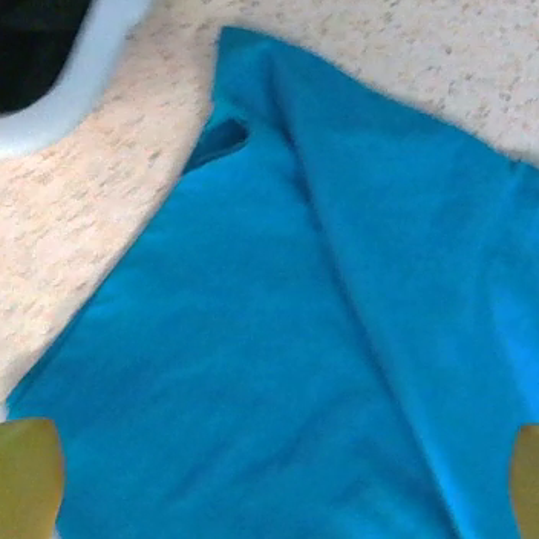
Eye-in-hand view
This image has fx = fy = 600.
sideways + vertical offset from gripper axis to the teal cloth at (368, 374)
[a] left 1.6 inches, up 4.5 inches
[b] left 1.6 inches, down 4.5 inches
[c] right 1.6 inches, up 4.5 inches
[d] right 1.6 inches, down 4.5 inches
d
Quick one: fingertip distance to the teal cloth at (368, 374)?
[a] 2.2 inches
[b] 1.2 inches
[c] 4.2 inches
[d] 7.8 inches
d
